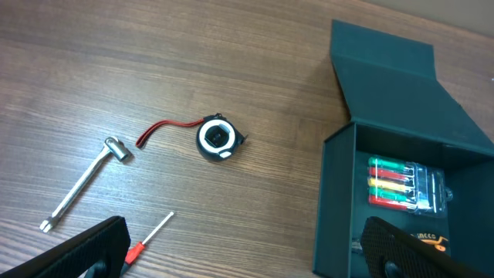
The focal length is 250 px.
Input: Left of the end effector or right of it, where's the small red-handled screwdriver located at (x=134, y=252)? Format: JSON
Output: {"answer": "left"}
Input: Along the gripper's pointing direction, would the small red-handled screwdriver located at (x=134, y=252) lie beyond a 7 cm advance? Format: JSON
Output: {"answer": true}
